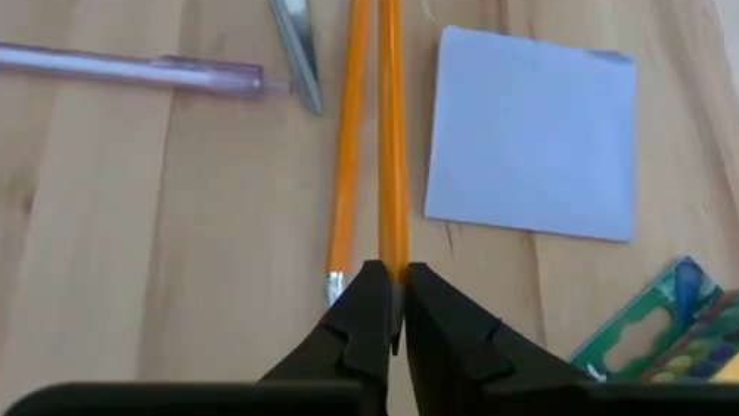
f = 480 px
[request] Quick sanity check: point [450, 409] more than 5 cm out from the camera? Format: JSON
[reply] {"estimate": true}
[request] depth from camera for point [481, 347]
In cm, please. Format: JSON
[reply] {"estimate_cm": 6.7}
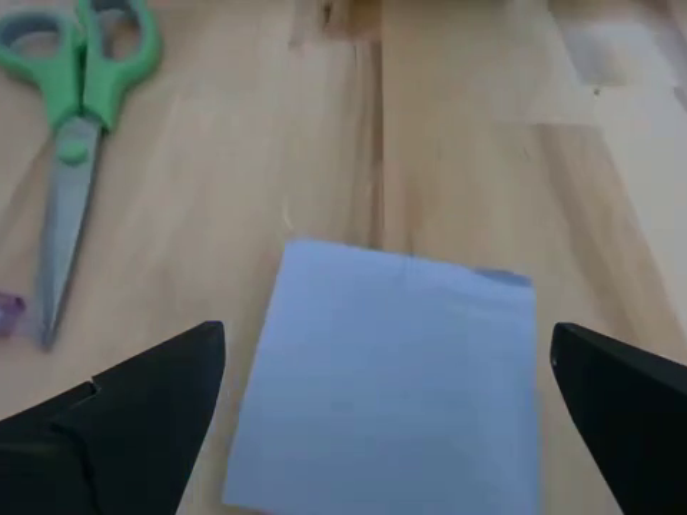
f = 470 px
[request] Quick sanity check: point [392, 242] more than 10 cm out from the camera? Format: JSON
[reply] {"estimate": true}
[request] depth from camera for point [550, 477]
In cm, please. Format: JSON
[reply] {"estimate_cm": 12.0}
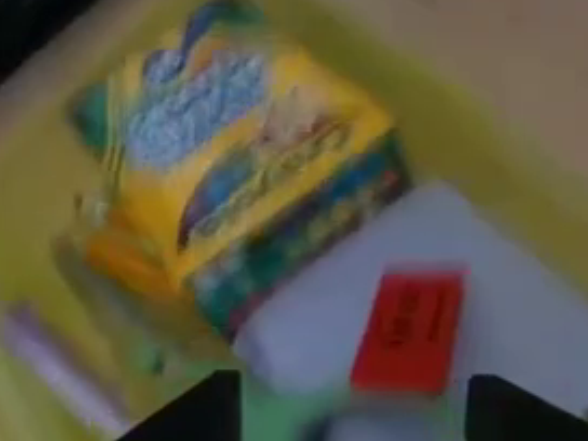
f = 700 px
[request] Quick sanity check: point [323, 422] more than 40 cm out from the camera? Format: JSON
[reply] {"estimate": false}
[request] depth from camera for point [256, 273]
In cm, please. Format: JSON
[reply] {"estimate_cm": 19.6}
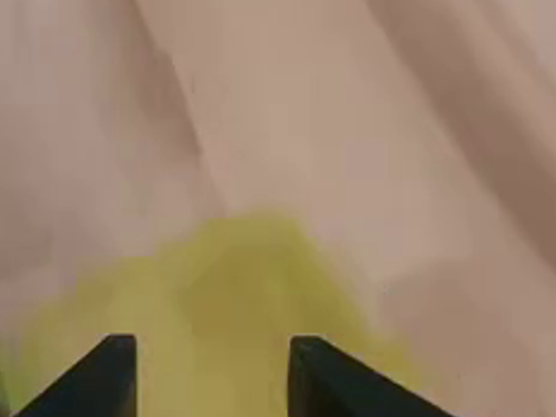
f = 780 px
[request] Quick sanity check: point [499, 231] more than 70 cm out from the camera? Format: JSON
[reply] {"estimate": false}
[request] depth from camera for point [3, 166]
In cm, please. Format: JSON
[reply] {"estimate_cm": 42.5}
